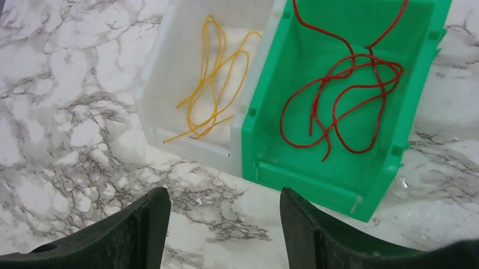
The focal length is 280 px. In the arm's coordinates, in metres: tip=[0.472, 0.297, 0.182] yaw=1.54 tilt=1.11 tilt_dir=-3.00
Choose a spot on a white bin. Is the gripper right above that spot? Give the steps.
White bin: pixel (165, 98)
Where the gripper would land: (278, 205)
Gap right in the picture ≈ -0.113 m
Gap up in the picture ≈ 0.118 m
Picture right, in the arm's axes = (cos(yaw), sin(yaw)) = (cos(1.54), sin(1.54)) = (0.031, 1.000)
Picture up, in the arm's axes = (-sin(yaw), cos(yaw)) = (-1.000, 0.031)
Move = gap right × picture right + gap up × picture up = -0.113 × (0.031, 1.000) + 0.118 × (-1.000, 0.031) = (-0.122, -0.109) m
Target = tip + move = (0.472, 0.297) + (-0.122, -0.109) = (0.350, 0.188) m
Distance to move = √((-0.122)² + (-0.109)²) = 0.164 m
Lined up (within 0.02 m)? 0.164 ≥ 0.02, so no
